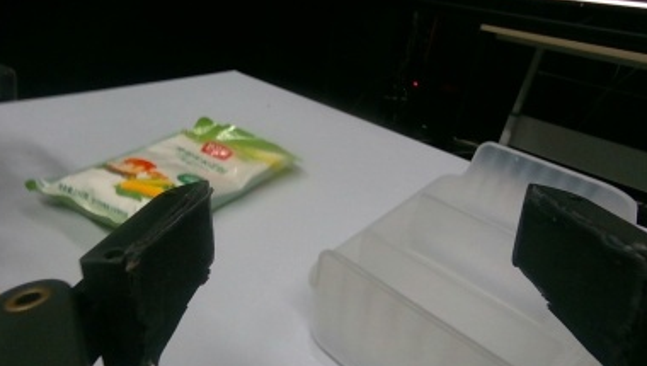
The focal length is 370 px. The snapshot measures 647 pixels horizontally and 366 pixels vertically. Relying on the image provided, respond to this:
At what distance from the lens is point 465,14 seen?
1.093m

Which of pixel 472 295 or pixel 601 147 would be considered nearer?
pixel 472 295

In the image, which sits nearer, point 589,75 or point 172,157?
point 172,157

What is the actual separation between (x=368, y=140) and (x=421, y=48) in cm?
185.5

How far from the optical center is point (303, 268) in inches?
11.99

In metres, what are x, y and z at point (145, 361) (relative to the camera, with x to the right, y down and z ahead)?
(-0.031, 0.032, 0.065)

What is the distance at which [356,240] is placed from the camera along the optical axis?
263 millimetres

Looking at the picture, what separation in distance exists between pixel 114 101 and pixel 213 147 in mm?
259

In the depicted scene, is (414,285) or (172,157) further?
(172,157)

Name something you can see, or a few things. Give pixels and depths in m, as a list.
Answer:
- bag [166,174]: 0.329 m
- bin [441,295]: 0.229 m

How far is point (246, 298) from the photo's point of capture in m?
0.271

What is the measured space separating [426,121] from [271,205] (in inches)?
81.66

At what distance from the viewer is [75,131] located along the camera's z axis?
18.33 inches

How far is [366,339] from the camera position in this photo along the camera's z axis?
0.640ft

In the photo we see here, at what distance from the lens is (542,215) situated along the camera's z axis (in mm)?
83

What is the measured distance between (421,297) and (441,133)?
6.854 feet

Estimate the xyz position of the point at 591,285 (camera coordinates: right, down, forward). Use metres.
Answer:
(0.052, 0.020, 0.070)

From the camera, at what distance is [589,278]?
71 millimetres
